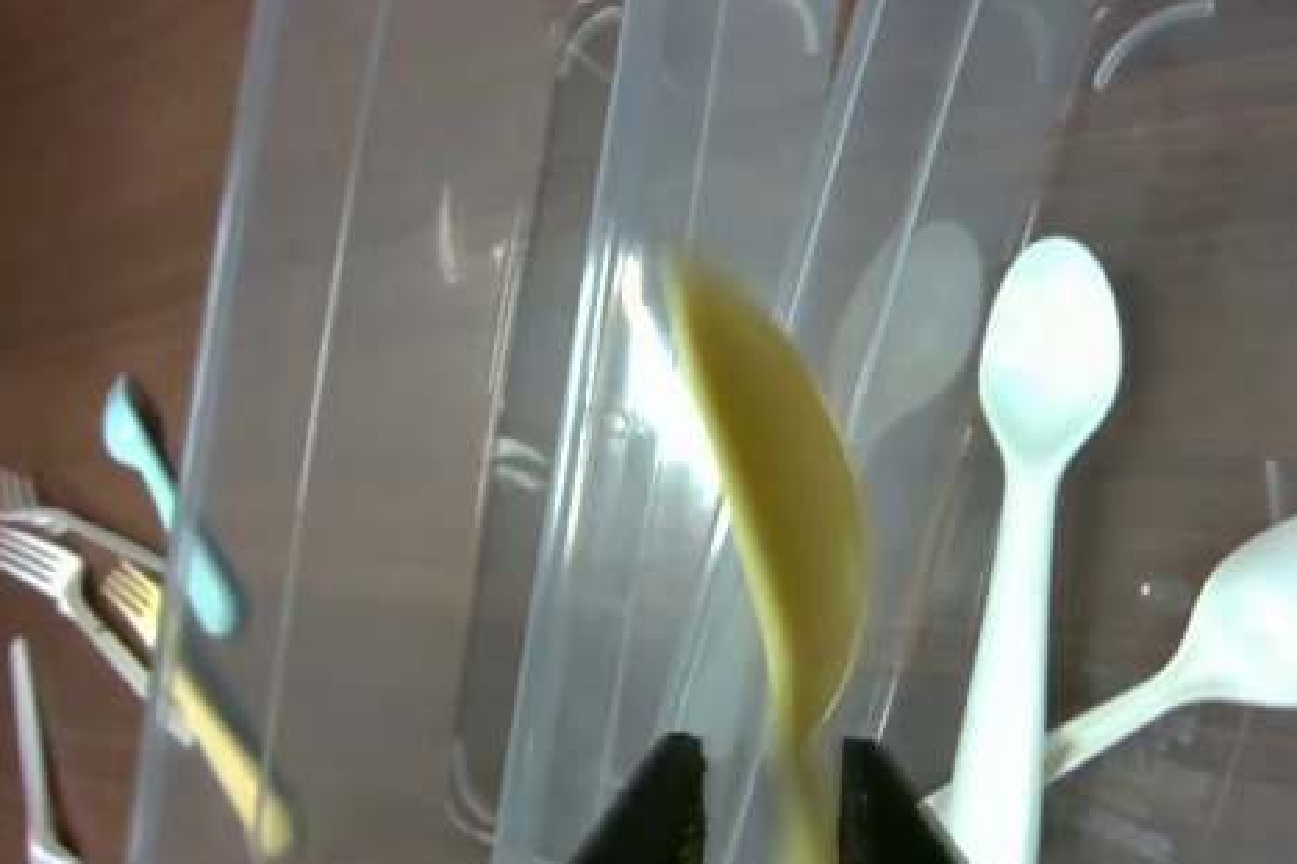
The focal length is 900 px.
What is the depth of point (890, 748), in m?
0.242
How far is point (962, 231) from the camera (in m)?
0.243
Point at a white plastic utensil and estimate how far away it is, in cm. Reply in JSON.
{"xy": [1051, 351], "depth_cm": 22.2}
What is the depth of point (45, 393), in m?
0.476
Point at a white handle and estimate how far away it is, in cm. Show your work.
Pixel: (995, 784)
Opposite edges: (971, 688), (1043, 691)
Size in the image = √((1043 − 971)² + (691 − 688)²) = 72 px
Real size ≈ 1.8 cm
Distance = focal length × real size / size in the image = 900 × 1.8 / 72 = 22.5 cm
